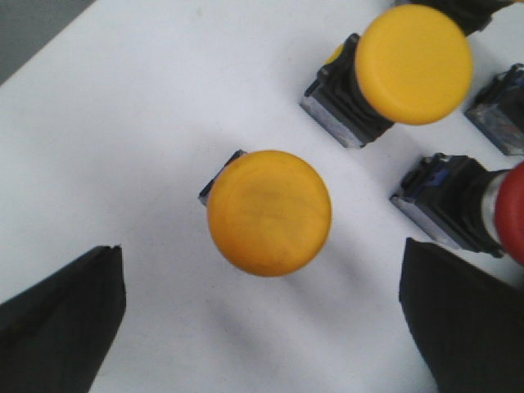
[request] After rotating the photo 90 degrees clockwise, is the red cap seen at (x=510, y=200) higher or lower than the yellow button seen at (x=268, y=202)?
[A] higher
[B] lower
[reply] B
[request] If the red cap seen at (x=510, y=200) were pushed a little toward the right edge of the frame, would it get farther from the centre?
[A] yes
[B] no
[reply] A
